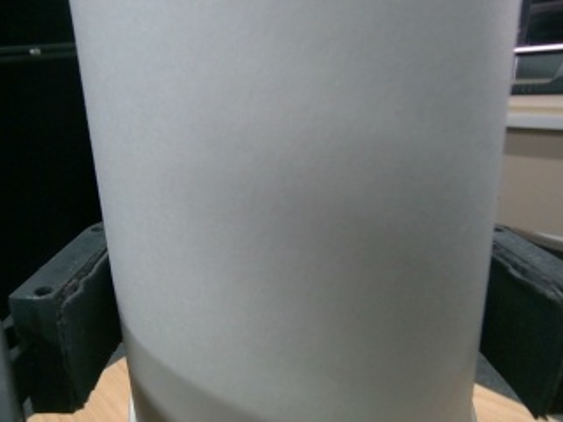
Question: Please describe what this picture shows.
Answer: A plain white paper cup fills most of the view, positioned between the two dark jaws of a gripper above a light wooden surface.

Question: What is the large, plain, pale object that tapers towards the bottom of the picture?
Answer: A white paper cup

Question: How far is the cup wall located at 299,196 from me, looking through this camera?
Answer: Its depth is about 5.2 centimeters.

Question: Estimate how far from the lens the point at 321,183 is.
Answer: The point at 321,183 sits about 5.1 centimeters away.

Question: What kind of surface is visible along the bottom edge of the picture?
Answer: A light wooden surface

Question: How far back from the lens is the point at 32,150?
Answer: Approximately 108.5 centimeters.

